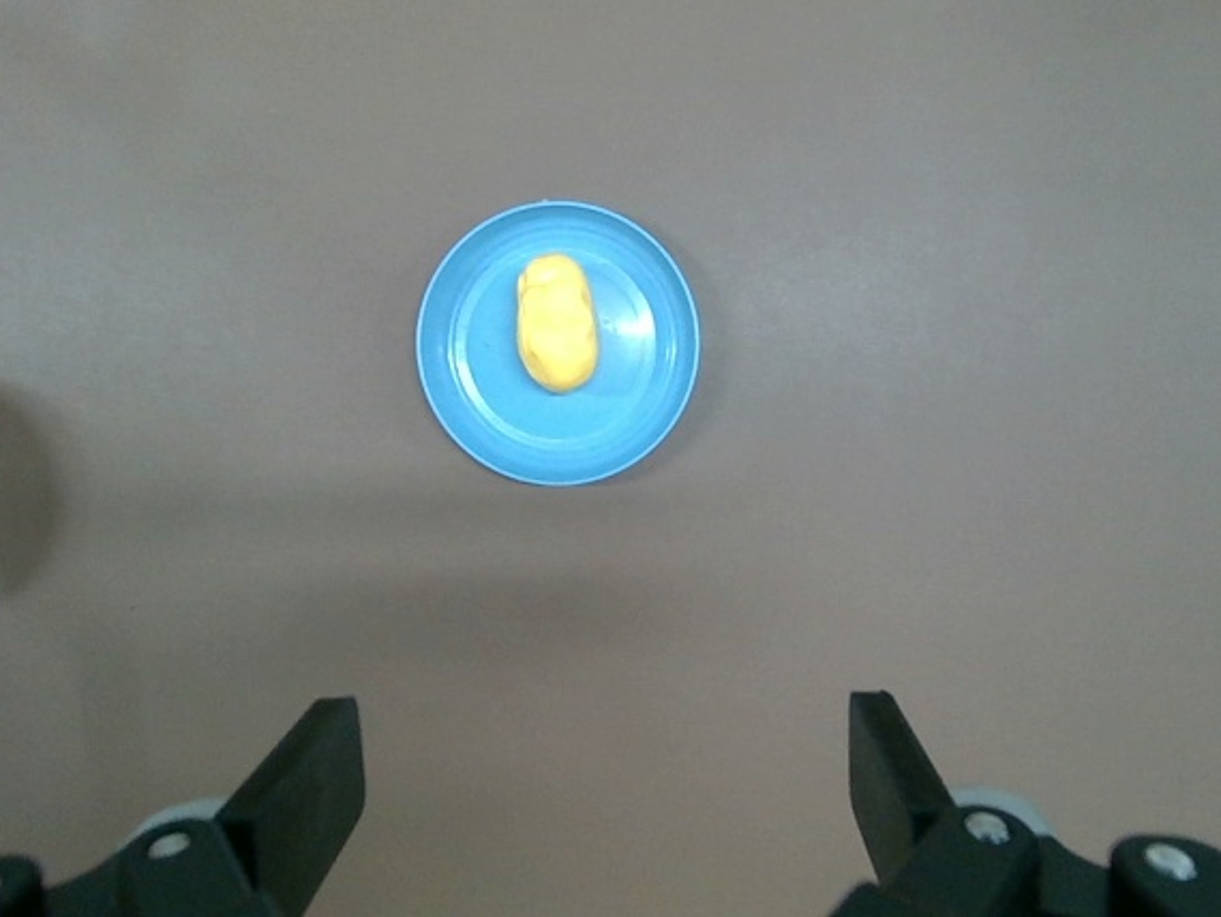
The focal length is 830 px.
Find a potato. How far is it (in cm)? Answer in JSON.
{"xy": [555, 322], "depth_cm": 55.0}
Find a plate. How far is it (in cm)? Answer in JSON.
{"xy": [639, 397], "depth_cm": 58.9}
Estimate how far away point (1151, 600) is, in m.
0.599
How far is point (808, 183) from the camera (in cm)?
59.3
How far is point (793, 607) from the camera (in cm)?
60.5
